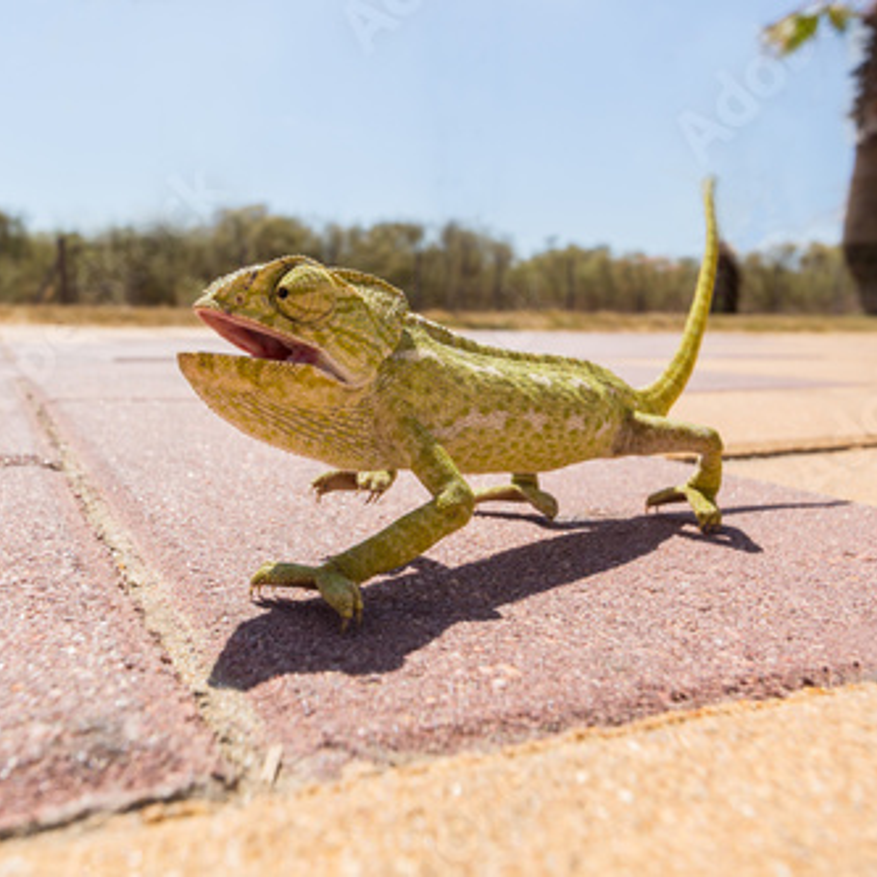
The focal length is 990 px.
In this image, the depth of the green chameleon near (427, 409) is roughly 7.8 in.
